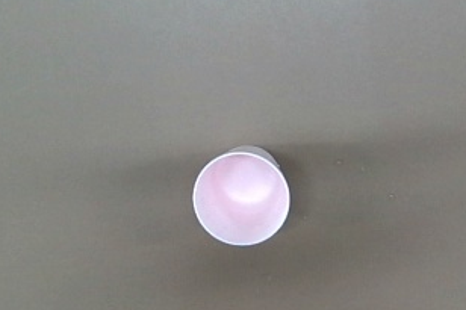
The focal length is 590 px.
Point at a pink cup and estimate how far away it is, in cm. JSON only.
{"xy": [242, 195], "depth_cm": 53.4}
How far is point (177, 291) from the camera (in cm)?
56.8
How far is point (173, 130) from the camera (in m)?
0.531
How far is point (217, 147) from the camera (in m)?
0.536
